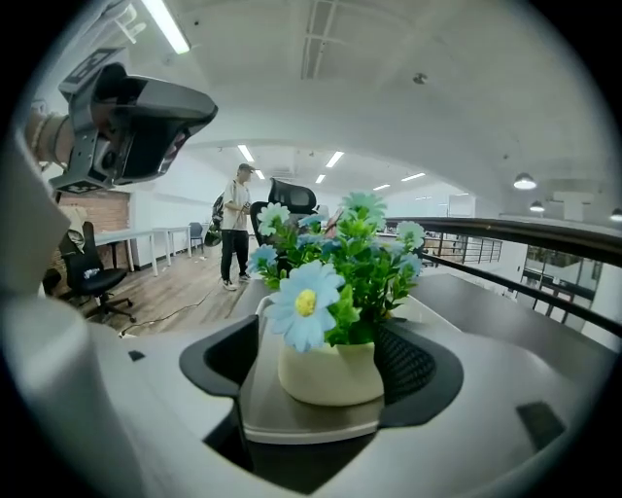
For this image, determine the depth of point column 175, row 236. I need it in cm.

The estimated depth of point column 175, row 236 from the camera is 306.5cm.

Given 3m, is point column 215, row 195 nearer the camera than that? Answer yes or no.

no

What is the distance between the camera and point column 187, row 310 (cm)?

The depth of point column 187, row 310 is 125.9cm.

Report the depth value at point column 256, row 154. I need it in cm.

The estimated depth of point column 256, row 154 from the camera is 447.6cm.

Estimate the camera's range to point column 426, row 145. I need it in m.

From the viewpoint of this photo, point column 426, row 145 is 2.109m away.

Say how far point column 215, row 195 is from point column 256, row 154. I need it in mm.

Straight-line distance, point column 215, row 195 to point column 256, row 154: 2142mm.

